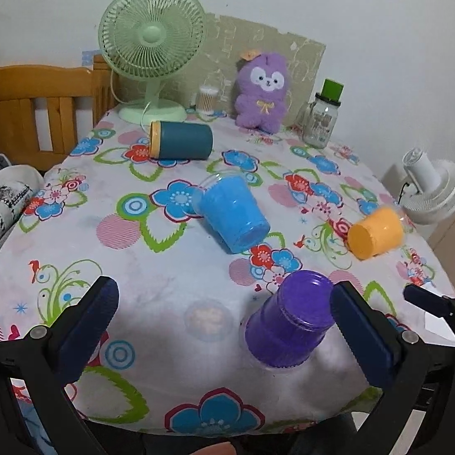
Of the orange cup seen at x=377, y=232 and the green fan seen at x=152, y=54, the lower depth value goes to the orange cup.
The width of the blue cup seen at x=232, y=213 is 6.0 cm.
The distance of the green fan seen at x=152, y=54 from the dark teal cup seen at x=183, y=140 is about 19.7 cm.
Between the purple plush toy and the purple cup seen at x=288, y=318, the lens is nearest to the purple cup.
